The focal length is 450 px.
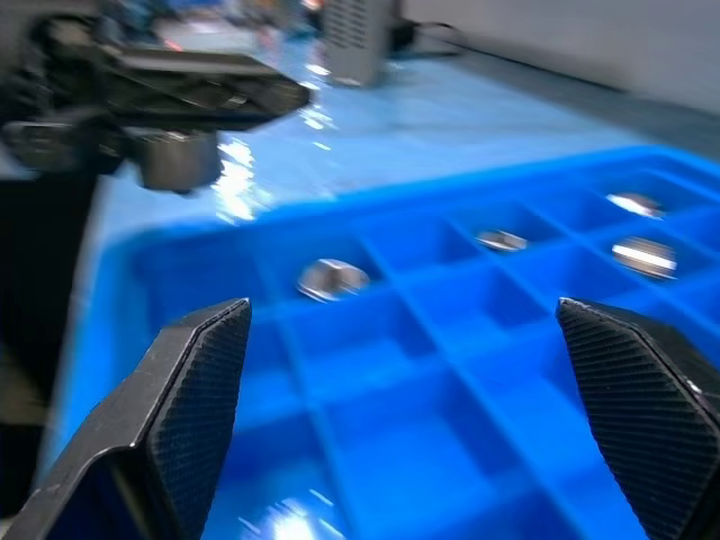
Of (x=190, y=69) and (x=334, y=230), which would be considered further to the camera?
(x=334, y=230)

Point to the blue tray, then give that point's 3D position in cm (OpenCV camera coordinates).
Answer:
(450, 371), at (3.5, 3.7, 16.5)

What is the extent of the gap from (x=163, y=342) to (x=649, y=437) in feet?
0.270

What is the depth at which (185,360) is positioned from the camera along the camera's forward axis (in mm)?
72

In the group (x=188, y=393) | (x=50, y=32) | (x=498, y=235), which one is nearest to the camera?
(x=188, y=393)

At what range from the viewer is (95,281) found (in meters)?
0.178

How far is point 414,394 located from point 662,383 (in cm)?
10.0

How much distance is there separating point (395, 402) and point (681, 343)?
102 millimetres

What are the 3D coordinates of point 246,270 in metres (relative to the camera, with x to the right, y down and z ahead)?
(-0.053, -0.001, 0.218)

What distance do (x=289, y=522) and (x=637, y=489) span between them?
103 millimetres

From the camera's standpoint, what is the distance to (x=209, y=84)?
0.548ft

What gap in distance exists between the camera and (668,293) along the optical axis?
20.1cm

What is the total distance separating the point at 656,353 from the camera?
72 millimetres

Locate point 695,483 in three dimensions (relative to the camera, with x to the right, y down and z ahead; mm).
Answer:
(48, 30, 62)

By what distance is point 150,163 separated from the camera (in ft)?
0.573

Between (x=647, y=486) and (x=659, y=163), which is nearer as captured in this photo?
(x=647, y=486)

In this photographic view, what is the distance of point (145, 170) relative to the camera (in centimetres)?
17.7

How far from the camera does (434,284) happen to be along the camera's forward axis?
0.209 meters
